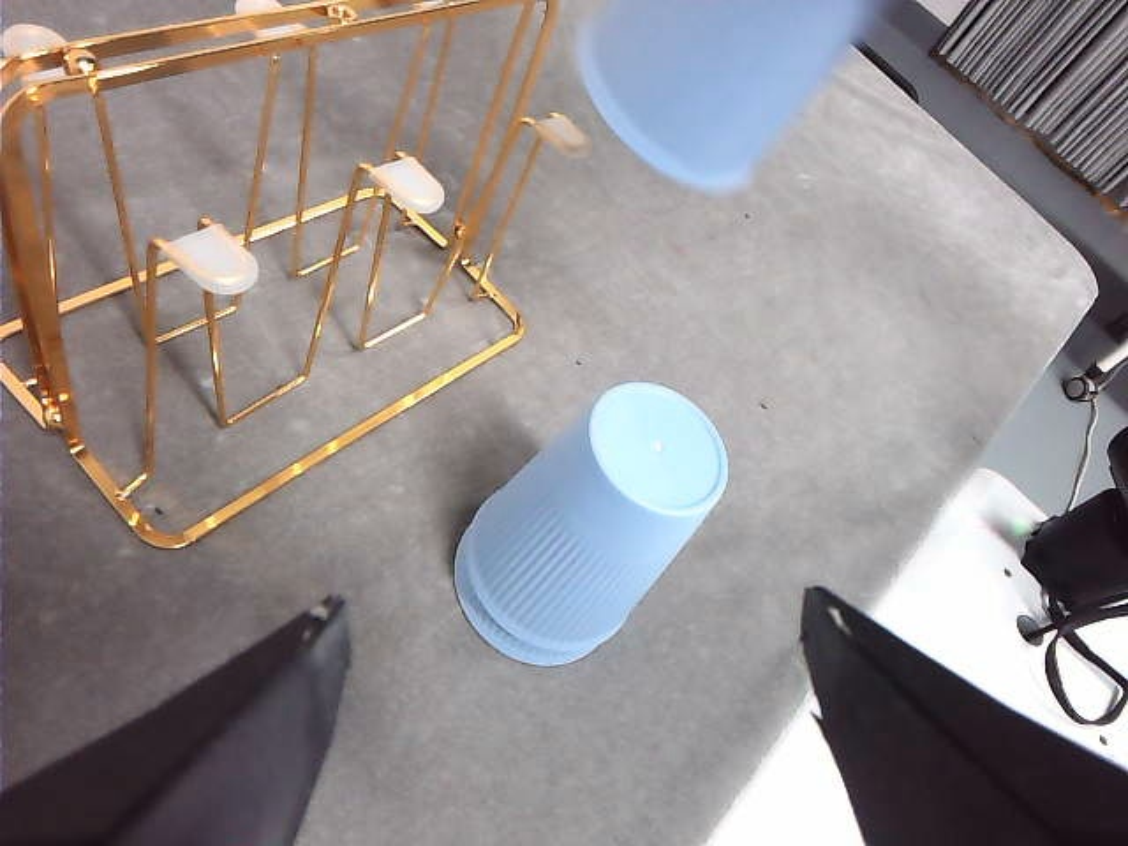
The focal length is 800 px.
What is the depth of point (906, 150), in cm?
81.2
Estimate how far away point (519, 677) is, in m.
0.360
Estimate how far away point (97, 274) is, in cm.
38.5
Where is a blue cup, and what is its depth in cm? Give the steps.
Location: (570, 545)
Edge pixels: (530, 462), (652, 585)
Size in pixels = sqrt((652 - 530)^2 + (585 - 462)^2) = 173 px
Real size ≈ 7.0 cm
Depth = focal length * real size / size in pixels = 800 * 7.0 / 173 = 32.4 cm
